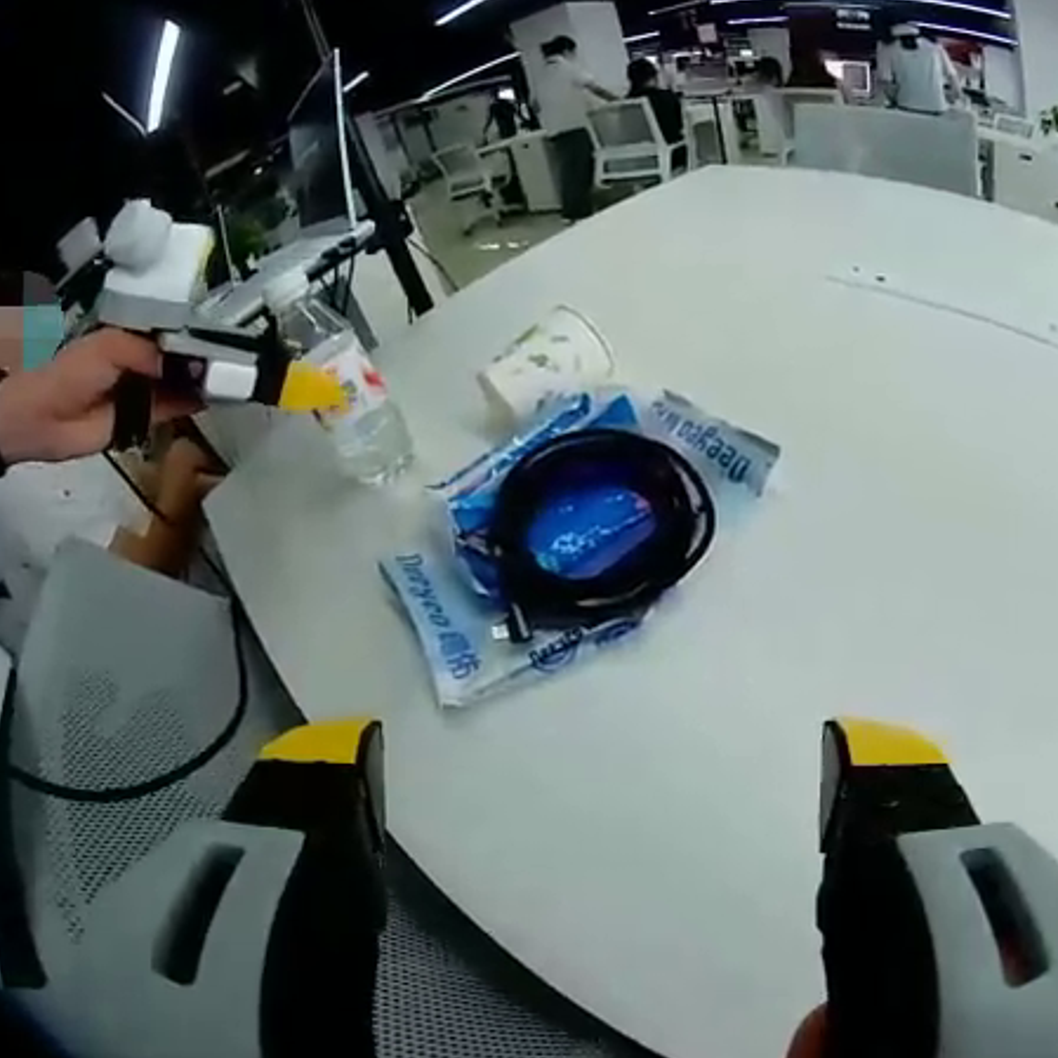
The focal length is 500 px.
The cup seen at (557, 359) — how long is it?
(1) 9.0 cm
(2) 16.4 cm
1
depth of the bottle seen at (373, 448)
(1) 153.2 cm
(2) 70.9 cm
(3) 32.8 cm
3
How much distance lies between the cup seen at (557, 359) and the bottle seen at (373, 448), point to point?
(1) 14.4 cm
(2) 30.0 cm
1
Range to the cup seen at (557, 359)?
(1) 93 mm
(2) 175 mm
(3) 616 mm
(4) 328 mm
4
